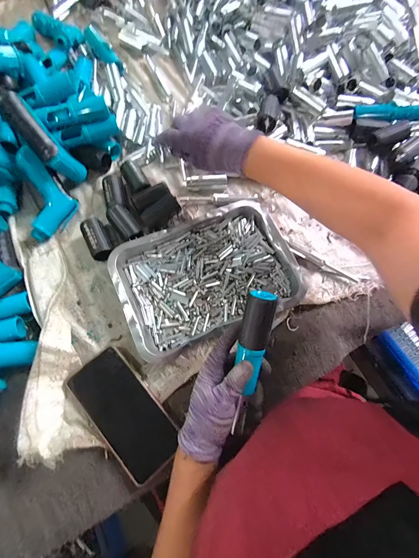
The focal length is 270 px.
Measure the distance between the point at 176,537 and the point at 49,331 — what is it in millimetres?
271

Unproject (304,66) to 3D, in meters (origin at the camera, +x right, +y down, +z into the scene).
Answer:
(0.180, -0.403, 0.514)

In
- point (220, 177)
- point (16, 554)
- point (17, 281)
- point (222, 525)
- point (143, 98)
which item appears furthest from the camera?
point (143, 98)

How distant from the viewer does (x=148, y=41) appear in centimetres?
60.1

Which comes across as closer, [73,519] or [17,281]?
[73,519]

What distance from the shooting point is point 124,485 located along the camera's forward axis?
0.328 metres

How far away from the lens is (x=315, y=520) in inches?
7.31

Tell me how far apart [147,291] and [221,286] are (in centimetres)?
10.9

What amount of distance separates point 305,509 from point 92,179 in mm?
526

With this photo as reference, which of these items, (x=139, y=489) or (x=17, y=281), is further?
(x=17, y=281)

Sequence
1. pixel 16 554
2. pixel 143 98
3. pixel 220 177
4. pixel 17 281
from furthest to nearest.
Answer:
1. pixel 143 98
2. pixel 220 177
3. pixel 17 281
4. pixel 16 554

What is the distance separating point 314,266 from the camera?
0.431 metres

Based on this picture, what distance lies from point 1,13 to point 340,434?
1.042 m

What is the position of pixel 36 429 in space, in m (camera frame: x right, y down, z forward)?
(-0.200, 0.174, 0.314)

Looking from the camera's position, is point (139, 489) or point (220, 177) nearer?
point (139, 489)

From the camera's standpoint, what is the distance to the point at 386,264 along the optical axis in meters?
0.300

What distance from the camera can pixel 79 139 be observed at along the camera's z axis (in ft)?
1.465

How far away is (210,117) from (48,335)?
0.349m

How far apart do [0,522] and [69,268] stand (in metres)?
0.317

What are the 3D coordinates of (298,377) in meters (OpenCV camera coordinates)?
(0.124, 0.137, 0.378)

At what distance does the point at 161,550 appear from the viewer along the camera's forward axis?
29.2 cm

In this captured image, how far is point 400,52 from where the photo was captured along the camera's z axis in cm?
53.6

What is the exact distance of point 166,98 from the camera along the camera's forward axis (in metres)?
0.547
